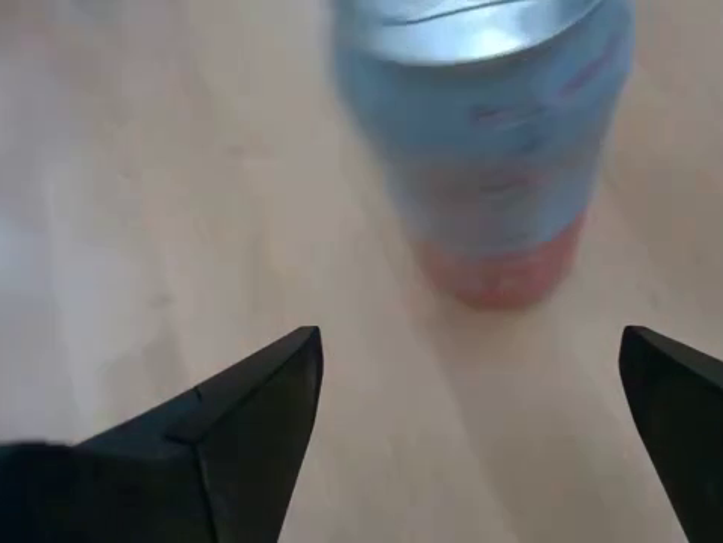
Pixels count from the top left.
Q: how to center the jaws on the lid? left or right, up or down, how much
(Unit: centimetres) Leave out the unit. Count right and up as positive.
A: -1.1, 6.5
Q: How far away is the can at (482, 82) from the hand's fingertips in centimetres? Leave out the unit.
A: 5.6
